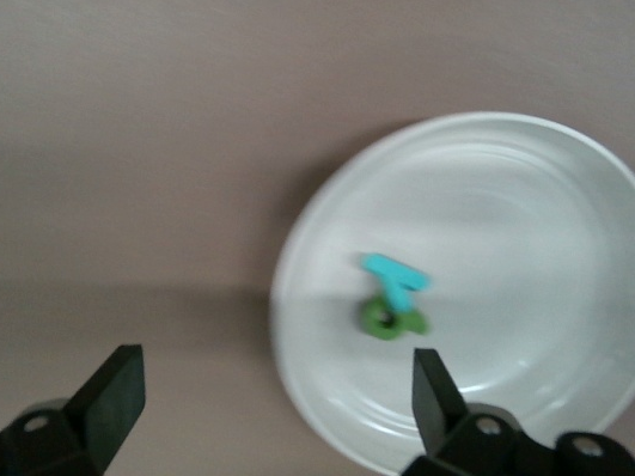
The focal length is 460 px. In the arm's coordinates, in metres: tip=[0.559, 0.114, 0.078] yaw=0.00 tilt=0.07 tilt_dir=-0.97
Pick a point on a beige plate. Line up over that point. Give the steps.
Beige plate: pixel (550, 261)
Spot straight below the gripper: (284, 293)
Offset right in the picture: about 0.142 m
Offset up in the picture: about 0.007 m
Picture right, in the arm's axes = (cos(yaw), sin(yaw)) = (cos(0.00), sin(0.00)) = (1.000, 0.000)
Picture up, in the arm's axes = (-sin(yaw), cos(yaw)) = (0.000, 1.000)
Move = offset right * picture right + offset up * picture up = 0.142 * (1.000, 0.000) + 0.007 * (0.000, 1.000) = (0.142, 0.007) m
Goal = tip + move = (0.559, 0.114) + (0.142, 0.007) = (0.701, 0.121) m
Distance to move = sqrt(0.142^2 + 0.007^2) = 0.142 m
Lined up to begin with (within 0.02 m)? 0.142 >= 0.02, so no
